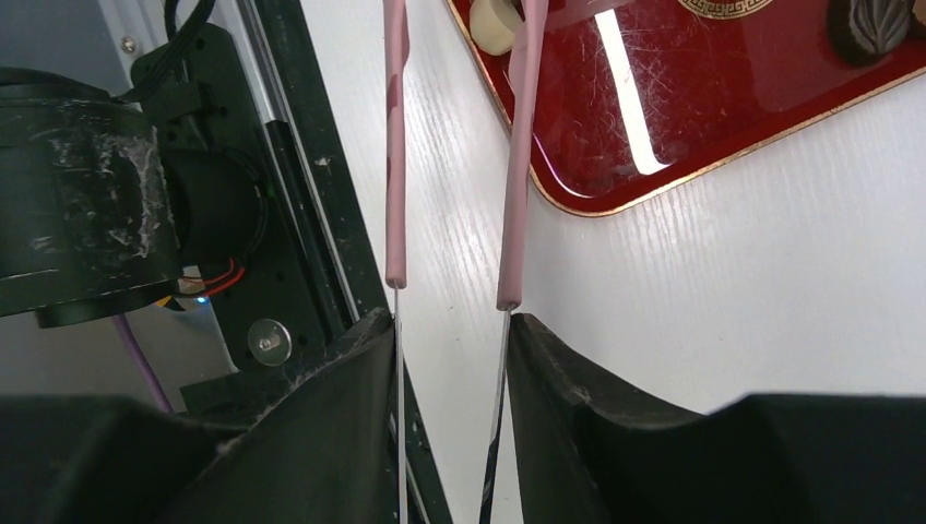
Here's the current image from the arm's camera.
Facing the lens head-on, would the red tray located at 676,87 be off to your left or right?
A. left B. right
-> A.
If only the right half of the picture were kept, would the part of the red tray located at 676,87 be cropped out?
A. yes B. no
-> B.
